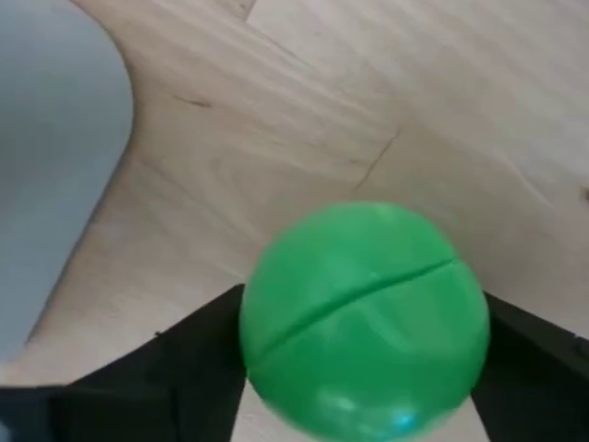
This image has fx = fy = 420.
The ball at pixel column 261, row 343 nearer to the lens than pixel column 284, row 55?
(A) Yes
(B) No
(A)
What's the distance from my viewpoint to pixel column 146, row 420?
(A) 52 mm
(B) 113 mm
(A)
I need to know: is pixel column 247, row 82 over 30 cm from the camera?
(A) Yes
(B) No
(B)
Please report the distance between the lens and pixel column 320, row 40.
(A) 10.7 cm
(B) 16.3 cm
(A)
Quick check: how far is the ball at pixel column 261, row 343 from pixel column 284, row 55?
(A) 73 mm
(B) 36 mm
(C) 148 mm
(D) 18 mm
(A)
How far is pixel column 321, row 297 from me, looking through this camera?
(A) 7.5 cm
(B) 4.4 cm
(A)
